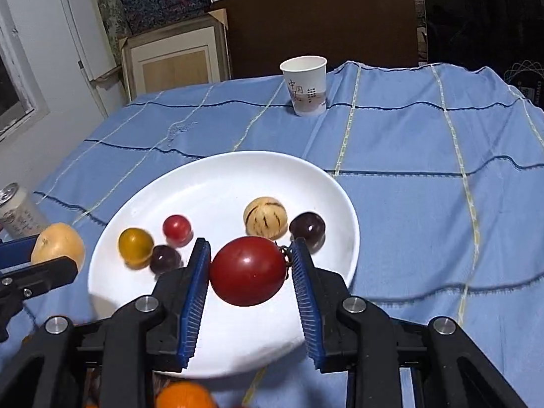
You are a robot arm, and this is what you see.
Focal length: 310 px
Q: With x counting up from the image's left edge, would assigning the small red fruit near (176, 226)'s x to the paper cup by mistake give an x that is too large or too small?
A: Too small.
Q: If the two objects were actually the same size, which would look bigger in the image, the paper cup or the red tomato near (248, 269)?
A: The red tomato.
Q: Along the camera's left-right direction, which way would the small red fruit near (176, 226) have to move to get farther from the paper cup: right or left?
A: Left.
